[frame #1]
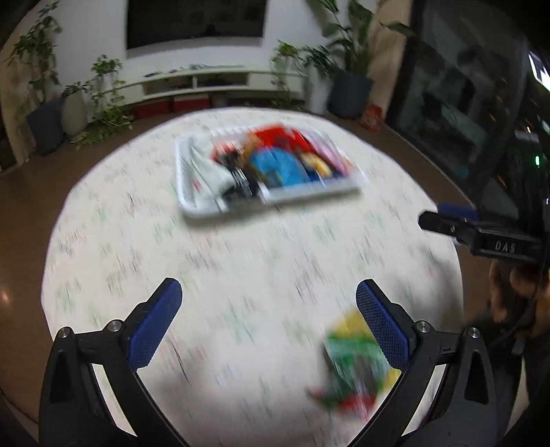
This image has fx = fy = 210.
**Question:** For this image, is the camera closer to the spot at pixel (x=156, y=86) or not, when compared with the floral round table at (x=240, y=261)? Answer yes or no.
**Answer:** no

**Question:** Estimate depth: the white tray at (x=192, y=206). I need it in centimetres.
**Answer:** 24.5 cm

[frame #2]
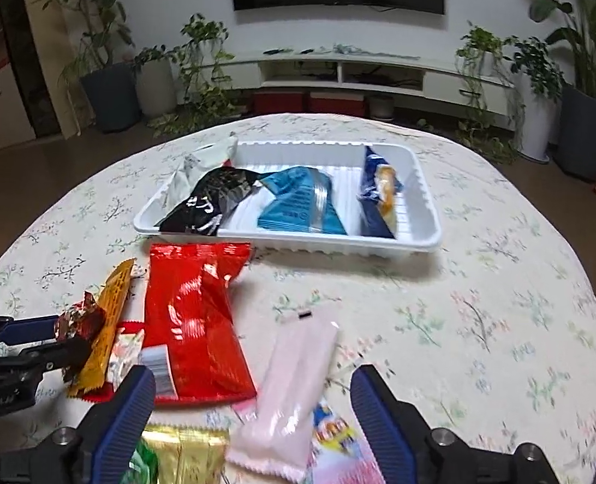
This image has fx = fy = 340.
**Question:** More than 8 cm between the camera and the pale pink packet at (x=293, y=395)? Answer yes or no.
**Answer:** yes

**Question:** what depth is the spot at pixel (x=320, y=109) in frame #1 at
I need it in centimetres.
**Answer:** 218.2 cm

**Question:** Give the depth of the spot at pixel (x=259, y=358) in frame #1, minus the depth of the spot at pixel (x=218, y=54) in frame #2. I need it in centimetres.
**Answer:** -185.3 cm

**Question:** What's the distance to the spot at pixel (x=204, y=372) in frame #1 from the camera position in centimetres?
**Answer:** 14.8 cm

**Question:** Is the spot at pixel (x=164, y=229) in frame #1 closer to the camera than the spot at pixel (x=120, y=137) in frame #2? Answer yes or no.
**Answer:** yes

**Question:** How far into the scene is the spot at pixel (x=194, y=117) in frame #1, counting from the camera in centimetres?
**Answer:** 50.8 cm

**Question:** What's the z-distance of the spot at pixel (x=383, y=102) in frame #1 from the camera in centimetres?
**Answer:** 204.2 cm

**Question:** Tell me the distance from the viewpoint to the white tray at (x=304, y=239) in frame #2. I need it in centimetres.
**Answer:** 25.8 cm

